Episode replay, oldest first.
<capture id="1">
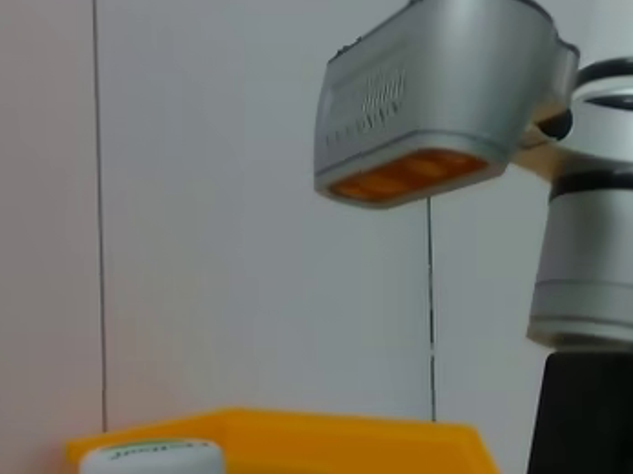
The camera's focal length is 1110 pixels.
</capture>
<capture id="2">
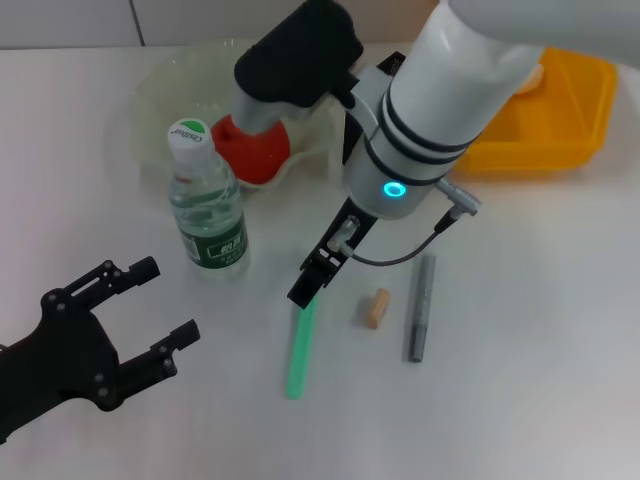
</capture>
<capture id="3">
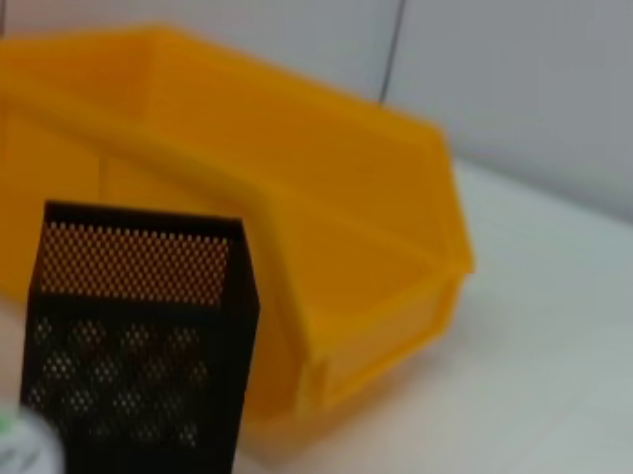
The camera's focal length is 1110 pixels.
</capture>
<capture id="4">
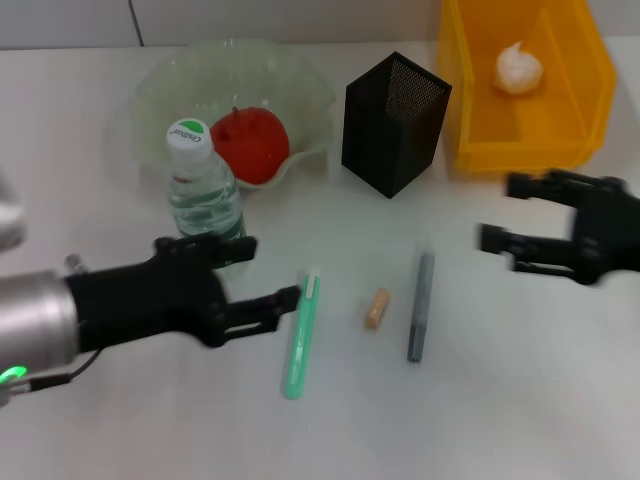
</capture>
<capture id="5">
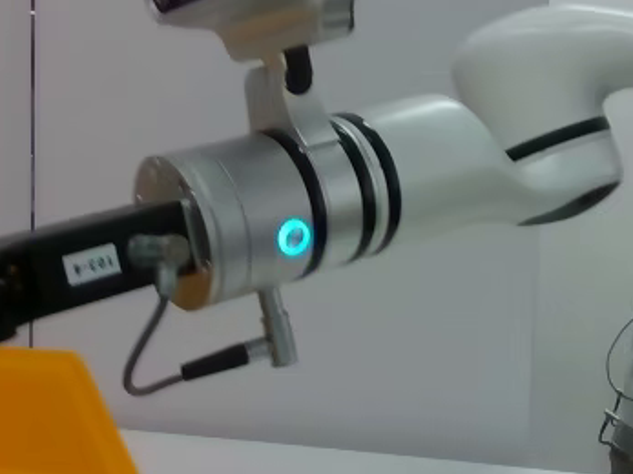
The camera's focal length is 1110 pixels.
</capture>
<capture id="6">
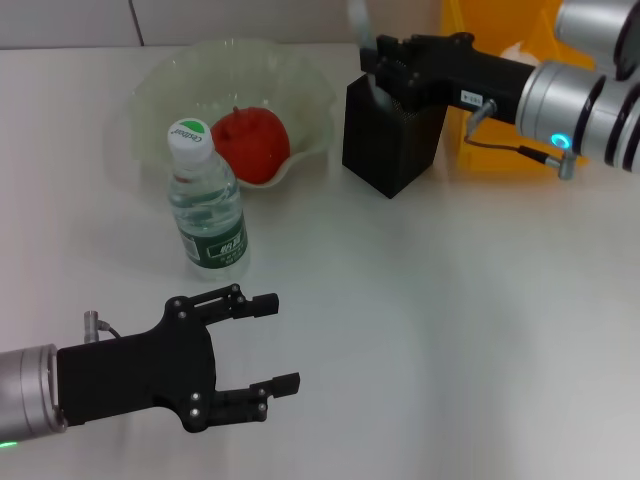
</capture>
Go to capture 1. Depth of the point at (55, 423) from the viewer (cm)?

~64.1 centimetres

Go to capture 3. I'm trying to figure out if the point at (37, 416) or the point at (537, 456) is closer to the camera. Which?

The point at (37, 416)

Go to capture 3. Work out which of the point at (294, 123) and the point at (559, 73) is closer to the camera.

The point at (294, 123)

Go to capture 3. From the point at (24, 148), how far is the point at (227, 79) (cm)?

~12.6 centimetres

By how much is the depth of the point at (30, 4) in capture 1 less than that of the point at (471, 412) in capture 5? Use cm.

20.2 centimetres

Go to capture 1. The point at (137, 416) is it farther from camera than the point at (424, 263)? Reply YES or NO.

NO

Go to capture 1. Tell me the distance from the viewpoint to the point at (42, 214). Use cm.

~63.9 centimetres

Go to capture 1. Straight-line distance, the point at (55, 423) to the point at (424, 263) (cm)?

~45.2 centimetres

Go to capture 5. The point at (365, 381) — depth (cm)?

~85.7 centimetres

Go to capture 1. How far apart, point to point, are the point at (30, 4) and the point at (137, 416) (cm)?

~25.5 centimetres

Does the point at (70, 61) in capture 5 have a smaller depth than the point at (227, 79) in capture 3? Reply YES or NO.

NO

